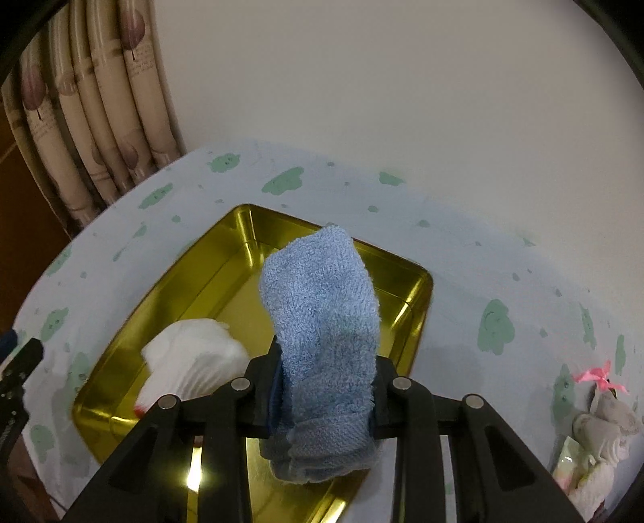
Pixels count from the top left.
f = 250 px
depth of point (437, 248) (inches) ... 9.6
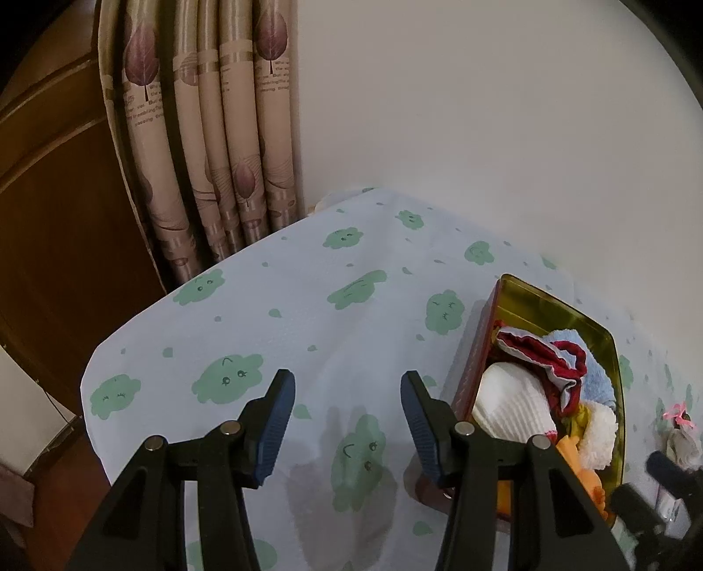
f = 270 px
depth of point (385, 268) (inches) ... 12.5
